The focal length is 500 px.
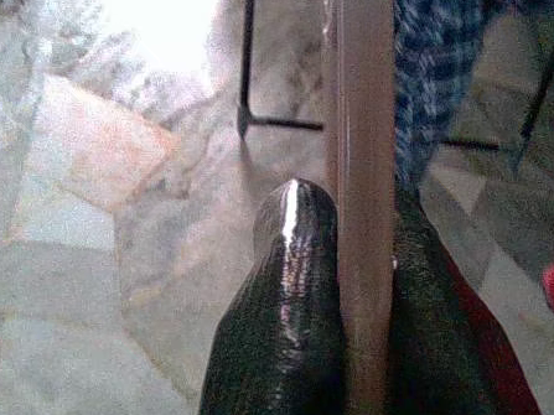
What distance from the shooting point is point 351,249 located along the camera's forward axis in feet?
0.199

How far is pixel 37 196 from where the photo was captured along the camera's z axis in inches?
32.96

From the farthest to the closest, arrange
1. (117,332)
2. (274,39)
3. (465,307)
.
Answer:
(274,39), (117,332), (465,307)

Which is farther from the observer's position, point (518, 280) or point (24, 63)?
point (24, 63)

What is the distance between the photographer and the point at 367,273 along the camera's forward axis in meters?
0.060

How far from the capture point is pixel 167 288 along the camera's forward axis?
76.7 cm

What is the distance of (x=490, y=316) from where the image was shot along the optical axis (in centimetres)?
6.2

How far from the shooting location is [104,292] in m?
0.756

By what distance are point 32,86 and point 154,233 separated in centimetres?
41.3

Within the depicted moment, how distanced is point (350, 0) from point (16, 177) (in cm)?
90.6

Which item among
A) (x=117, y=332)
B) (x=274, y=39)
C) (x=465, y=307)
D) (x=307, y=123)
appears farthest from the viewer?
(x=274, y=39)

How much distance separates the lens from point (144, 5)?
1127 mm

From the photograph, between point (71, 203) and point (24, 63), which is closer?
point (71, 203)

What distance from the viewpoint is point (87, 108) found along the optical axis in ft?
3.097

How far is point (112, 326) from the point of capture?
0.729m

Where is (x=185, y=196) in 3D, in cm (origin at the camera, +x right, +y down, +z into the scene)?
(-15.3, -1.9, 85.4)

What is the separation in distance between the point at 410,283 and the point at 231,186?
81.5 centimetres

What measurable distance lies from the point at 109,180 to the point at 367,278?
0.854 metres

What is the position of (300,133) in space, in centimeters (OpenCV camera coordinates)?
(4.5, -14.1, 94.7)

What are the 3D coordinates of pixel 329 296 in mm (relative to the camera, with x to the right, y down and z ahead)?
(6, 11, 61)

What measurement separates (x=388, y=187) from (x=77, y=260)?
79.1 centimetres

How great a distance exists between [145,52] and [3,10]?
334mm
